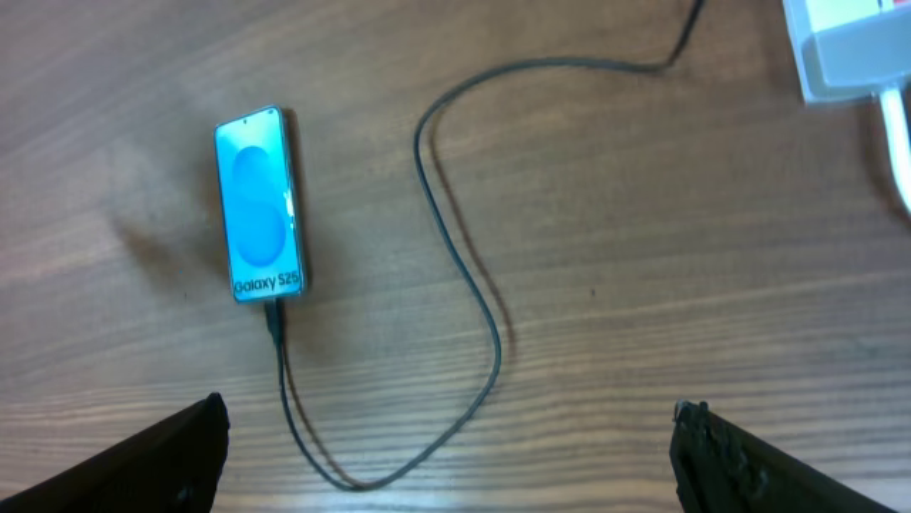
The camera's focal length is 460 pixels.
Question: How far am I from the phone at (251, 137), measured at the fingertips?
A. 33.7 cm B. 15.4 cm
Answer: A. 33.7 cm

